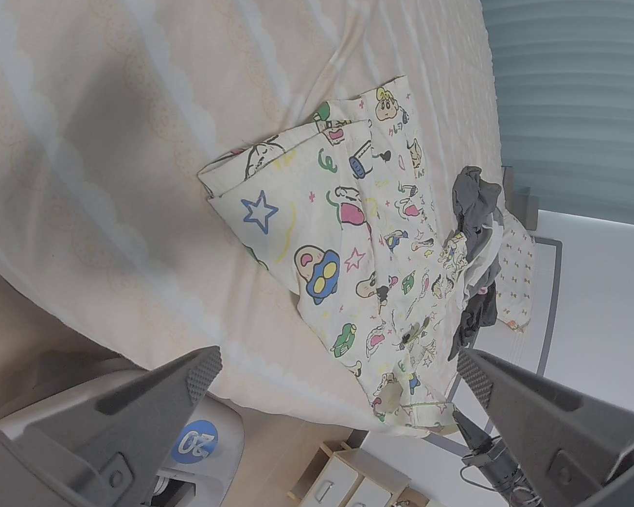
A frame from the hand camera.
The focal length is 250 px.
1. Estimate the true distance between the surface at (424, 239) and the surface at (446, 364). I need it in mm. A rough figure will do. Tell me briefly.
Somewhere around 722 millimeters.
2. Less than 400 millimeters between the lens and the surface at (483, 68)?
no
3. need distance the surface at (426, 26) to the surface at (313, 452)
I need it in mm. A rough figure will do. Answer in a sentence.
My estimate is 1674 millimeters.
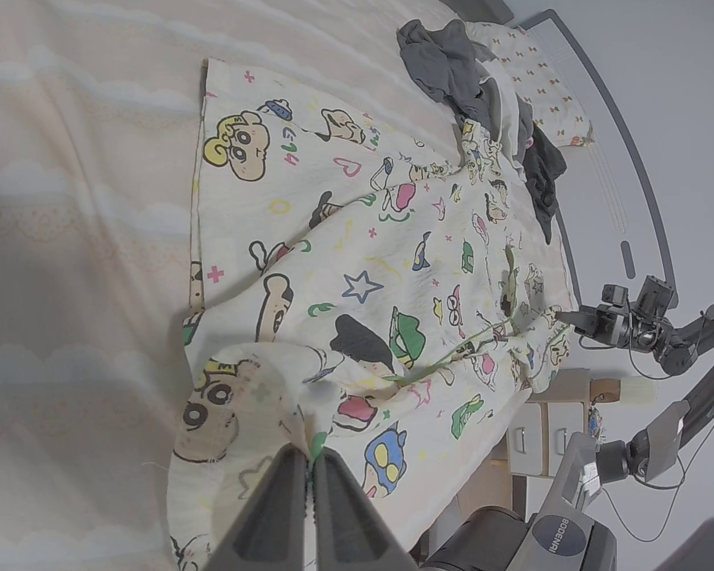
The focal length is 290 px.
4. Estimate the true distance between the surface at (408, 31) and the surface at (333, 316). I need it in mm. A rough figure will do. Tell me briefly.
Somewhere around 518 millimeters.
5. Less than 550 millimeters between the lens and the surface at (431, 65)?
yes
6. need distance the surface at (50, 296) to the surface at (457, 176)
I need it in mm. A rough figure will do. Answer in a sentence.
My estimate is 382 millimeters.
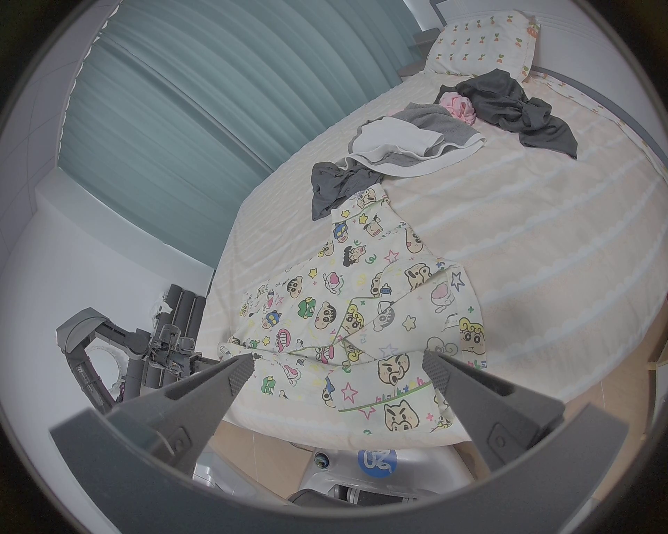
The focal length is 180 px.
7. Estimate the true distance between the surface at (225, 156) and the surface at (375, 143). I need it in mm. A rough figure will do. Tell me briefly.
Somewhere around 1472 millimeters.
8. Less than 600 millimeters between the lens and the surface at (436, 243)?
yes
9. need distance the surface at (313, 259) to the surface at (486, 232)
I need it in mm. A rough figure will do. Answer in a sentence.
My estimate is 345 millimeters.
